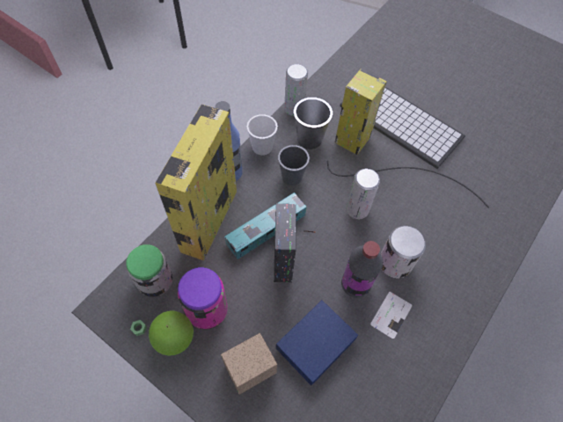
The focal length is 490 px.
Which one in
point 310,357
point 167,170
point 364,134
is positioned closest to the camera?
point 167,170

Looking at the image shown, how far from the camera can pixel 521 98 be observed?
1.31 metres

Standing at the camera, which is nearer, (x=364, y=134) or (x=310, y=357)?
(x=310, y=357)

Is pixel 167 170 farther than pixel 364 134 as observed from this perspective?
No

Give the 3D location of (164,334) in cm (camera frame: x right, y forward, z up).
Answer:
(-21.5, 89.7, -22.8)

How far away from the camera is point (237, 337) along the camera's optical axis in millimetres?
974

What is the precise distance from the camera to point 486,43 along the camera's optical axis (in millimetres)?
1417

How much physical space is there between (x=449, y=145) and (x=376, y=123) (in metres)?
0.19

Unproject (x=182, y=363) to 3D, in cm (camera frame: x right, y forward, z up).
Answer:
(-19.3, 94.5, -29.7)

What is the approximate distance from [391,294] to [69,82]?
1969mm

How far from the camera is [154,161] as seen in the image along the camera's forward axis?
2.11m

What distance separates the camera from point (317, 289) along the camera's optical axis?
1.03m

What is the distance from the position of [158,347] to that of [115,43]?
79.00 inches

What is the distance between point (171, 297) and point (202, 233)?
155mm

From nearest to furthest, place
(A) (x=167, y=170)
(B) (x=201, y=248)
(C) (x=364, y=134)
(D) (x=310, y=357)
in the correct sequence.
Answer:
(A) (x=167, y=170)
(D) (x=310, y=357)
(B) (x=201, y=248)
(C) (x=364, y=134)

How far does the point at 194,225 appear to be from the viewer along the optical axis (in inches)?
36.09

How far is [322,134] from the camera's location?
1.16m

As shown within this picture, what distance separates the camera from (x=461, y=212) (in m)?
1.13

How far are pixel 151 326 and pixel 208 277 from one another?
0.15 m

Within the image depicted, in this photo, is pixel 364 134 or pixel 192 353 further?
pixel 364 134

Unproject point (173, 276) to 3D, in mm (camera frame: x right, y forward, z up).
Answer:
(-229, 1034, -140)

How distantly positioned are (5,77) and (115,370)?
1.55m

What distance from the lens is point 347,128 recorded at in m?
1.15
